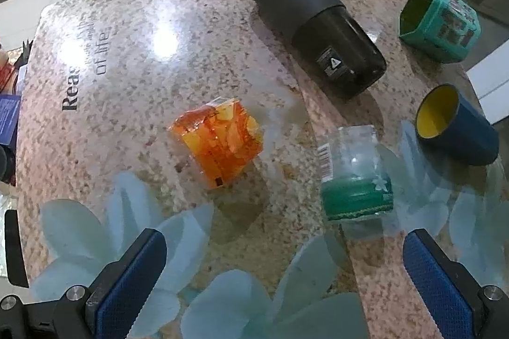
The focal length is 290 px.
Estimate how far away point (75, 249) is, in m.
0.195
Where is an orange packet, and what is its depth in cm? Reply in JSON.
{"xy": [218, 143], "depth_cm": 20.2}
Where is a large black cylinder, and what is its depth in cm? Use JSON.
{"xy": [317, 24], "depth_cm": 26.6}
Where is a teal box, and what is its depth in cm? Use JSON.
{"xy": [441, 22], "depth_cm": 31.8}
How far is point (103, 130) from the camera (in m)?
0.236
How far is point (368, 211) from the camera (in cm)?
22.0
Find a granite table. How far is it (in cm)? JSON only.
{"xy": [146, 36], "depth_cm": 27.8}
